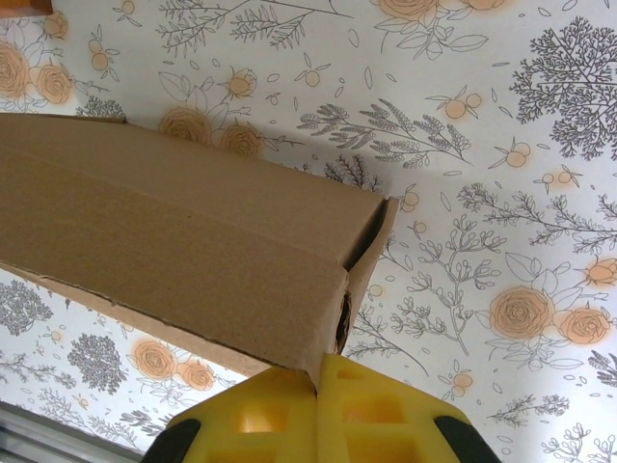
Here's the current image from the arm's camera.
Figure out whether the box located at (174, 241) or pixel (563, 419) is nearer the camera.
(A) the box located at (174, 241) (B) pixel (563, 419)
(A) the box located at (174, 241)
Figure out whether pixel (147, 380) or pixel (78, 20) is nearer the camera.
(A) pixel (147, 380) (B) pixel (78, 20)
(B) pixel (78, 20)
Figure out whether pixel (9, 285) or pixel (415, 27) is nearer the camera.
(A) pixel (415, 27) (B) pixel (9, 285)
(A) pixel (415, 27)
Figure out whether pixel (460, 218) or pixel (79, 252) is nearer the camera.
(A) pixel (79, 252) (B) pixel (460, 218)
(A) pixel (79, 252)
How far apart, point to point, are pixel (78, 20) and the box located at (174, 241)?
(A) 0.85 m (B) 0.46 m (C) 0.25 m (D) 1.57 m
(C) 0.25 m
